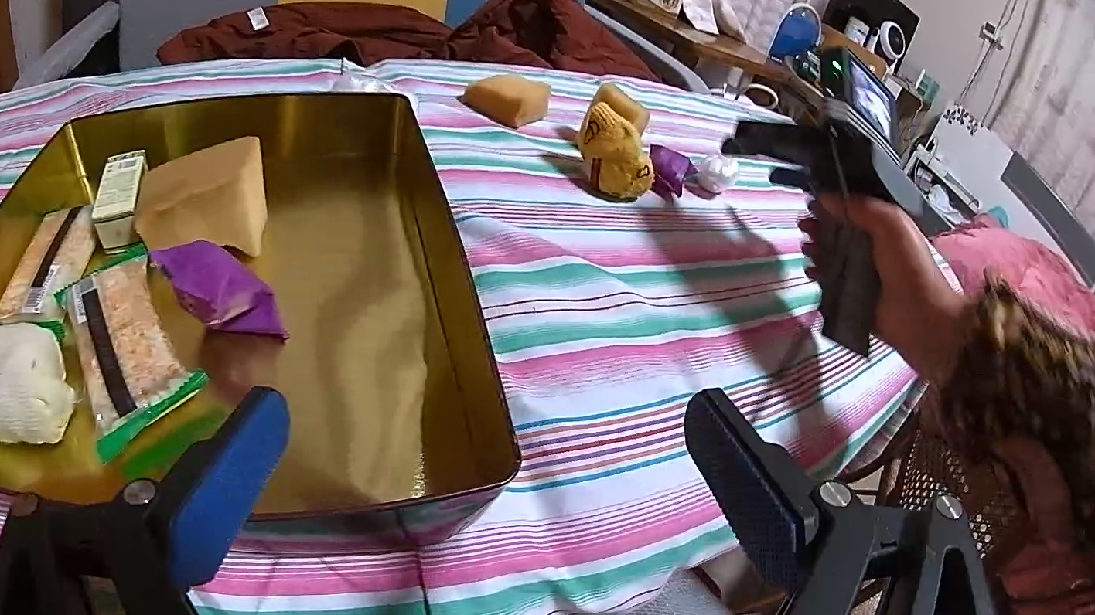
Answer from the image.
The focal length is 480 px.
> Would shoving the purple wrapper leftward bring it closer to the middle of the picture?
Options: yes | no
no
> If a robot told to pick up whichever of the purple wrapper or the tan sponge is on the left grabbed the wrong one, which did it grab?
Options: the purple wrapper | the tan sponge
the tan sponge
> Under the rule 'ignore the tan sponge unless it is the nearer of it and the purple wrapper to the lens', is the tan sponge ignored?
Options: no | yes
yes
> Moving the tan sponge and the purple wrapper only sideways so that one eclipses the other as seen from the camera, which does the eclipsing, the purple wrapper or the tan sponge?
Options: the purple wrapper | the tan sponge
the purple wrapper
